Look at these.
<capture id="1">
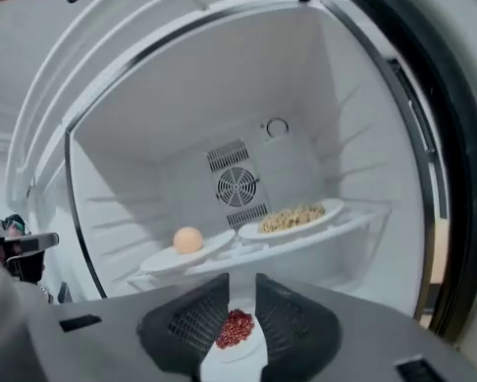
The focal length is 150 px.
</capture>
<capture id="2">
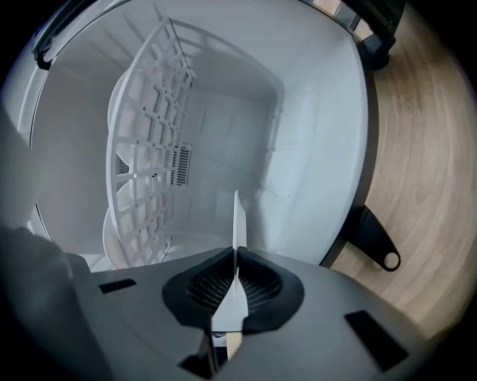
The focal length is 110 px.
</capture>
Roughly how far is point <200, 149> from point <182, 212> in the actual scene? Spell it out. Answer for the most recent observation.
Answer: Fifteen centimetres
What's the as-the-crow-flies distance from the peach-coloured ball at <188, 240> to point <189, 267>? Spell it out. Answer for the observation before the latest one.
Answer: Six centimetres
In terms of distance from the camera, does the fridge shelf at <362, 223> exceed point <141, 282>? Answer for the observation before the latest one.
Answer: No
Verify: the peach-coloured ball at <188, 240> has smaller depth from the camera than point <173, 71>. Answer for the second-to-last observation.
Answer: No
